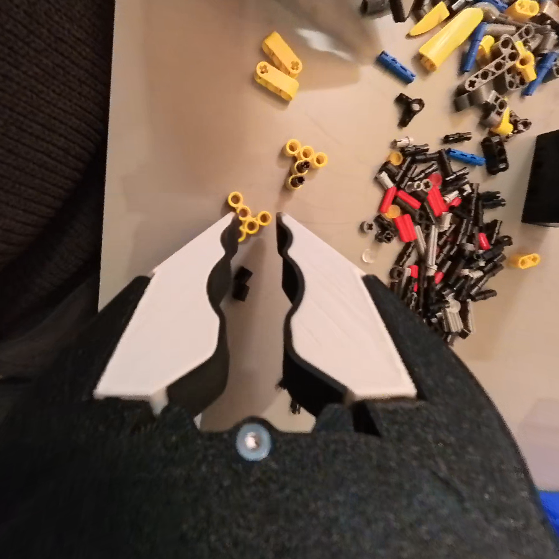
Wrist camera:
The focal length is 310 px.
The distance from the camera to the surface at [98, 68] is 0.14 m.
The range from the camera to the surface at [389, 196] is 0.18 m.
The surface at [310, 263] appears at a camera distance of 0.10 m.
In camera coordinates, the surface at [327, 308] has a depth of 0.09 m.
The distance between the lens and the surface at [358, 254] is 0.18 m.
